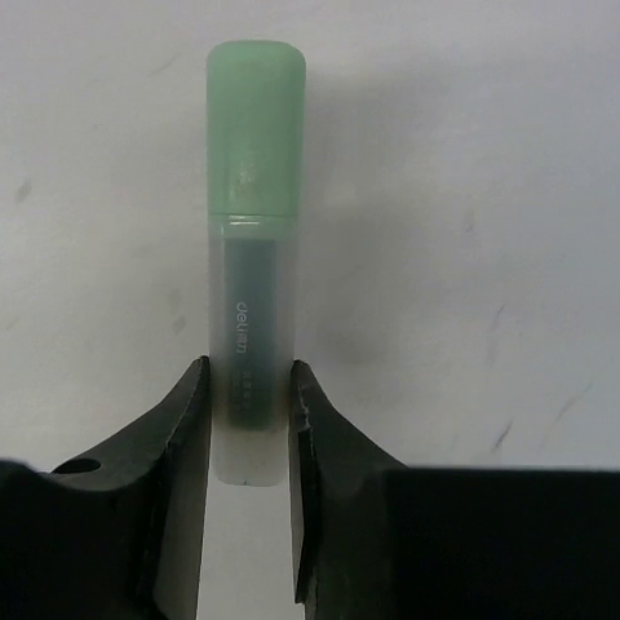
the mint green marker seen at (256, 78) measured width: 2.2 centimetres.
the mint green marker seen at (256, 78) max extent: 11.7 centimetres.
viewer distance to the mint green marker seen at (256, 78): 11.5 centimetres.
